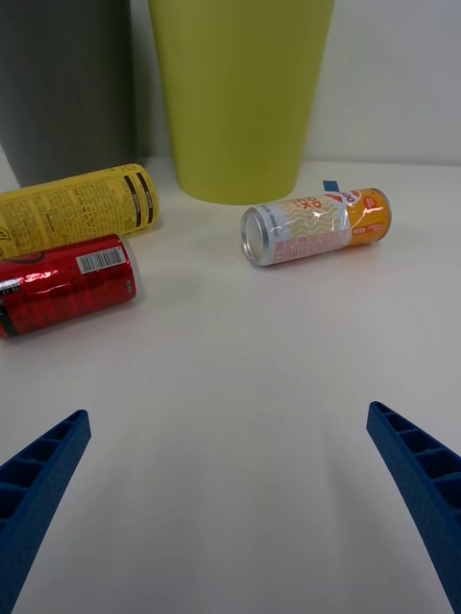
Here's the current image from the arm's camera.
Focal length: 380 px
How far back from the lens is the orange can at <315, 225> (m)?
0.323 m
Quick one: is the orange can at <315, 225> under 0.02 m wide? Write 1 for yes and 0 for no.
0
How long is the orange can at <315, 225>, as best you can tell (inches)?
5.5 in
